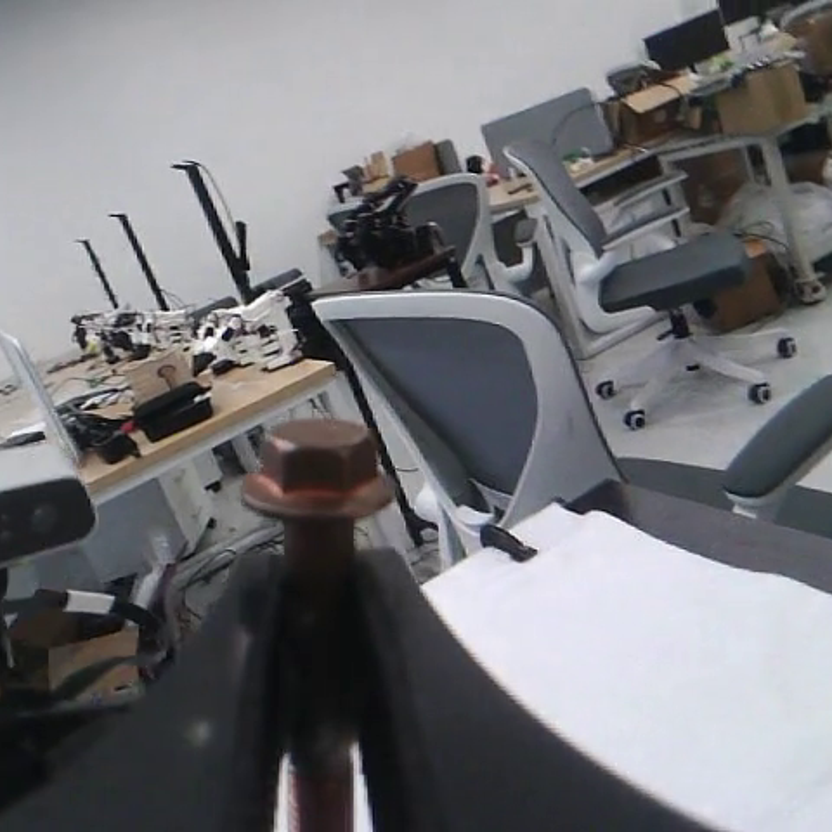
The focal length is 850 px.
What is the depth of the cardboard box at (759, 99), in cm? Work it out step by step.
True size ≈ 21.7 cm
Edges: (752, 72), (768, 130)
Size in the image = sqrt((768 - 752)^2 + (130 - 72)^2) = 60 px
Distance from the camera = focal length * true size / size in the image = 850 * 21.7 / 60 = 307.4 cm
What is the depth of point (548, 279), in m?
3.363
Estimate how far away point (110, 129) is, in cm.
457.5
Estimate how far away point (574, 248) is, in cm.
281.8
